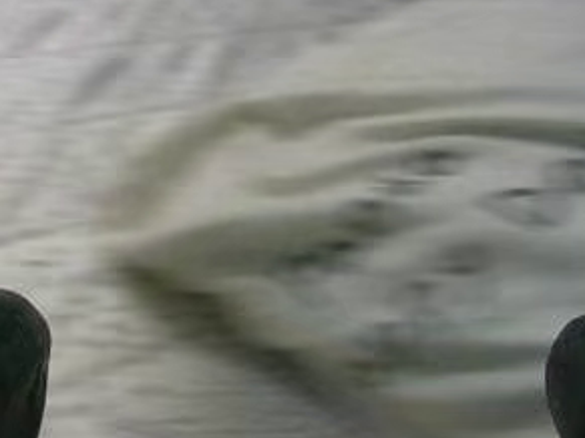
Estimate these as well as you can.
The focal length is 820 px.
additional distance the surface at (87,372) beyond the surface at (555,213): 46 millimetres
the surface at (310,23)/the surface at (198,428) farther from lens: the surface at (310,23)
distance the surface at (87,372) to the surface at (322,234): 118 millimetres
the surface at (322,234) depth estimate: 318 millimetres
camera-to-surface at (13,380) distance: 84 millimetres
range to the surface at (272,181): 339 millimetres
